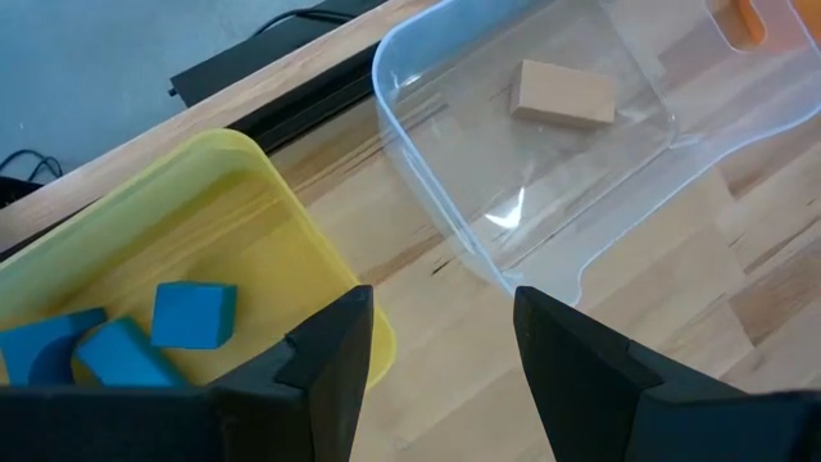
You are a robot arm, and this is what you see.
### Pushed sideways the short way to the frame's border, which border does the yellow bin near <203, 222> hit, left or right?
Left.

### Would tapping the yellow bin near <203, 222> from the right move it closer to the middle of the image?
No.

